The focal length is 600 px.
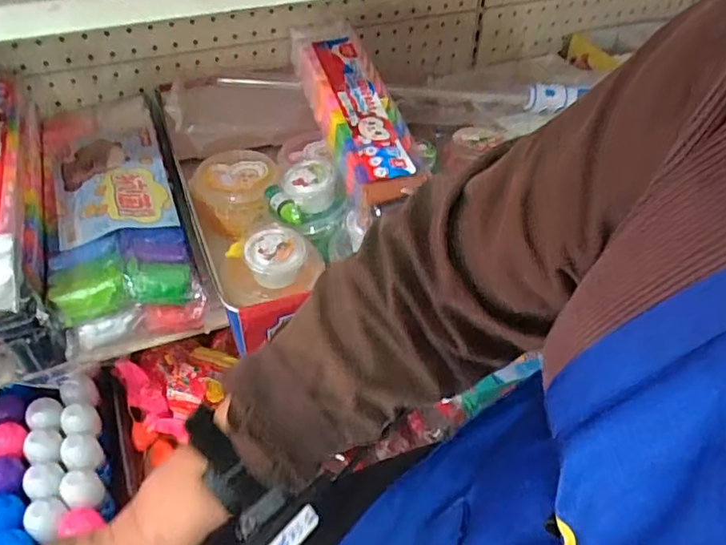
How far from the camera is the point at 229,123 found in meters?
0.742

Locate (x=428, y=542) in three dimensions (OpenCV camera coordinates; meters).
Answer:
(0.043, 0.177, 0.397)

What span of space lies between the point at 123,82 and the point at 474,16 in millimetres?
492

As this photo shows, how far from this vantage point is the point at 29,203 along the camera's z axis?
567 mm

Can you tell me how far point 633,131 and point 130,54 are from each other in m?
0.682

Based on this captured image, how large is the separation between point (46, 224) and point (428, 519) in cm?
44.8

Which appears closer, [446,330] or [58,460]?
[446,330]

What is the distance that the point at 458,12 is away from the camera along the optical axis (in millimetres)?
854

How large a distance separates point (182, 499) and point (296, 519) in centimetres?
7.1

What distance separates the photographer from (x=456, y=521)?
1.225 feet

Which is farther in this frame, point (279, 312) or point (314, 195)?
point (314, 195)

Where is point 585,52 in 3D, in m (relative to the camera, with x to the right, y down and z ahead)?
(0.331, -0.328, 0.913)

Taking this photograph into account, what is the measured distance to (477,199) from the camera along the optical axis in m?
0.307

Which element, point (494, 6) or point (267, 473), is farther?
point (494, 6)

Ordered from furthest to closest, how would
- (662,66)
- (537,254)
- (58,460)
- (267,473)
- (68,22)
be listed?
1. (58,460)
2. (68,22)
3. (267,473)
4. (537,254)
5. (662,66)

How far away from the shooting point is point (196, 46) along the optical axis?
30.42 inches

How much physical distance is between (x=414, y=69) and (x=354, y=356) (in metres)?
0.620

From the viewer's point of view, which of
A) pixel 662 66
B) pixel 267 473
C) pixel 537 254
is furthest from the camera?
pixel 267 473

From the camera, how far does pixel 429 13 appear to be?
0.832m

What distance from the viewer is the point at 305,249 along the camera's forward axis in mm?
567

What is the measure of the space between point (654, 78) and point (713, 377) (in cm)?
11.9

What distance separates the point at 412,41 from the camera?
846 millimetres

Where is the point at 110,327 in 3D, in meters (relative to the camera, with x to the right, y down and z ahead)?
(-0.242, 0.053, 0.569)
